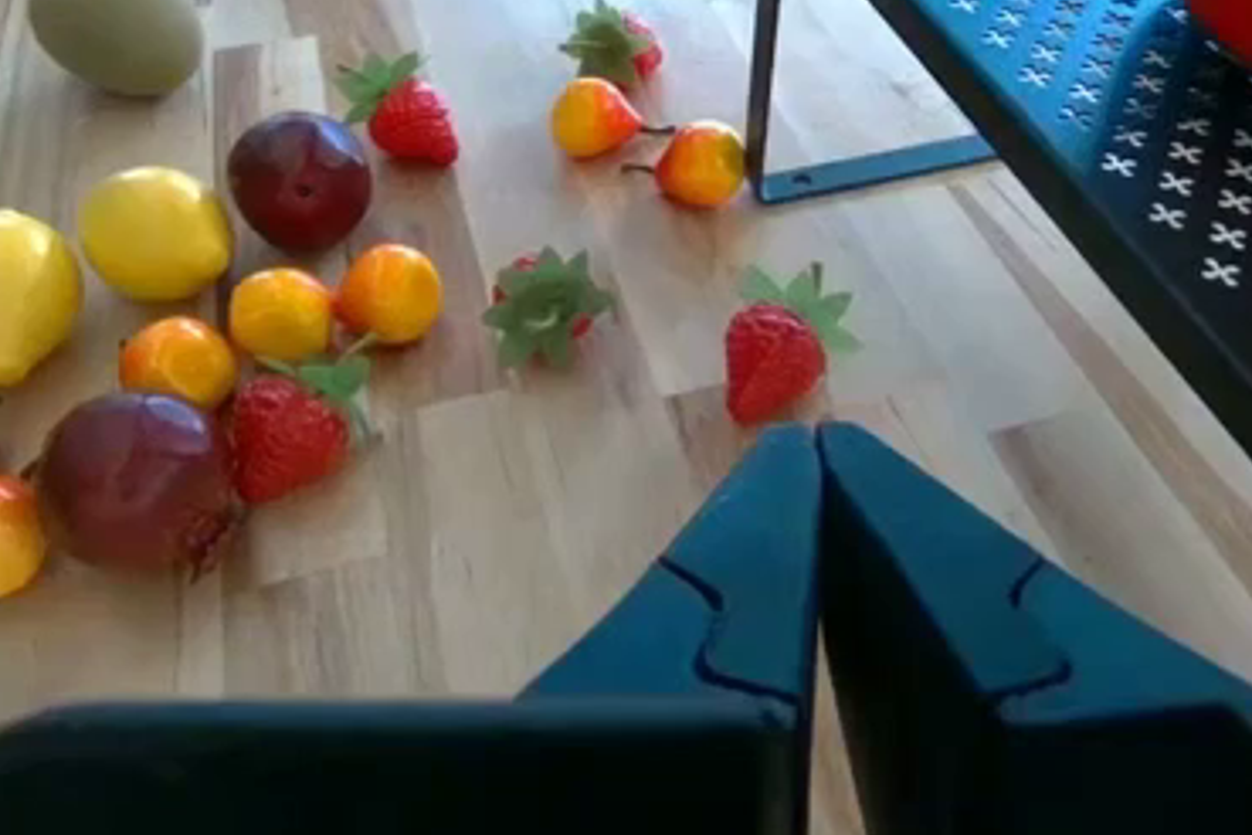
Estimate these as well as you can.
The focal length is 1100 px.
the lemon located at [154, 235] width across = 43 mm
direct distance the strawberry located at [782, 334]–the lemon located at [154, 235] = 201 mm
